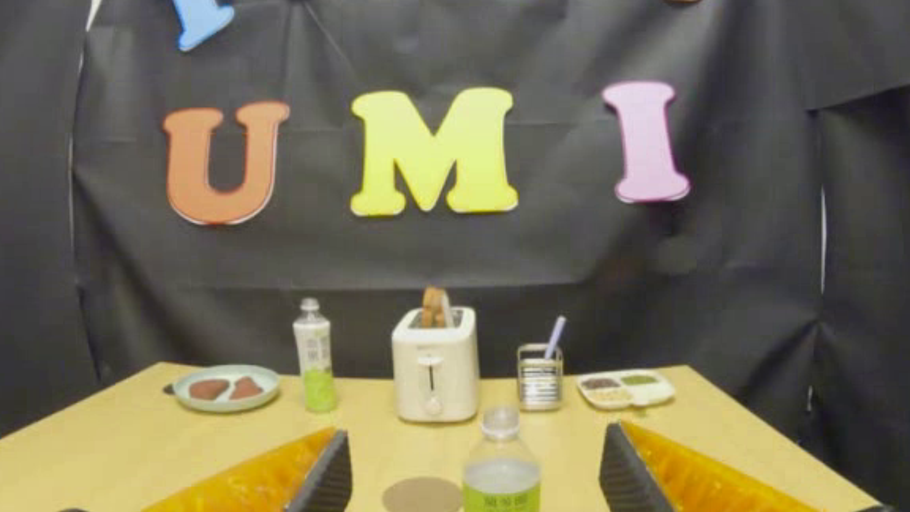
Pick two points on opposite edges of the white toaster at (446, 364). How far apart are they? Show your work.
Physical span ≈ 12.6 cm
Edge pixels: (394, 367), (478, 363)
Apparent span = √((478 - 394)² + (367 - 363)²) = 84 px
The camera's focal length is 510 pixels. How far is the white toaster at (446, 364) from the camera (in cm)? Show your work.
Depth = focal length × physical span / apparent span = 510 × 12.6 / 84 = 76.5 cm
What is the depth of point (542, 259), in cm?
103.7
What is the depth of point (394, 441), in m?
0.669
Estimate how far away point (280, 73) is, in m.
1.067
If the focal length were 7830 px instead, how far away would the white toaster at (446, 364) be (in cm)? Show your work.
Depth = focal length × physical span / apparent span = 7830 × 12.6 / 84 = 1174.5 cm
